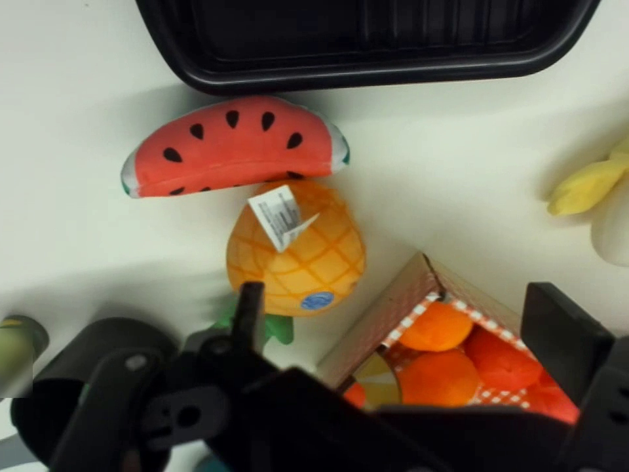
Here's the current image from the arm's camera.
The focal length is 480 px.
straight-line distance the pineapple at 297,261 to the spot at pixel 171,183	90mm.
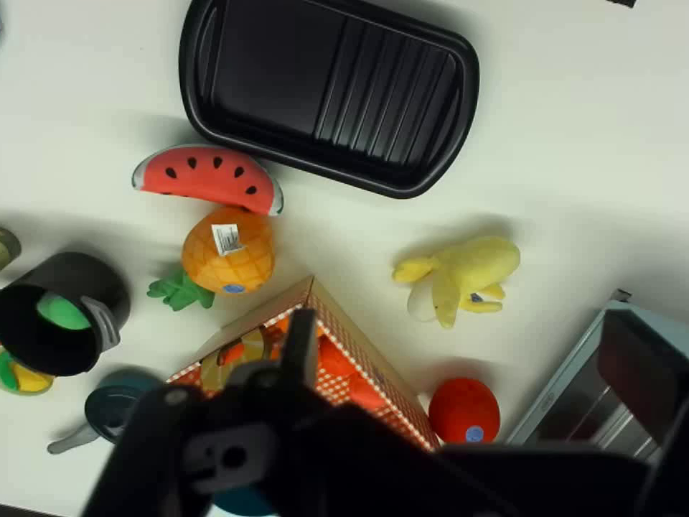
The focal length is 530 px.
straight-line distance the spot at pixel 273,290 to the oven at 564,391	338mm.
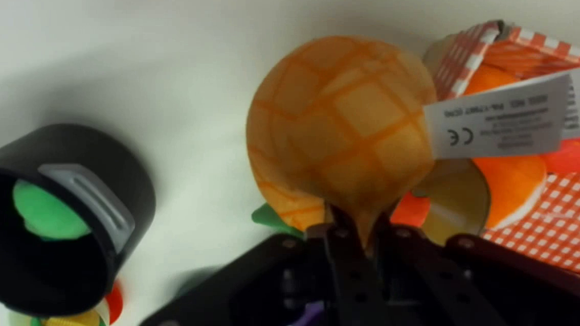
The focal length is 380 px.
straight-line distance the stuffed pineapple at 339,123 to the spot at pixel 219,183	166mm.
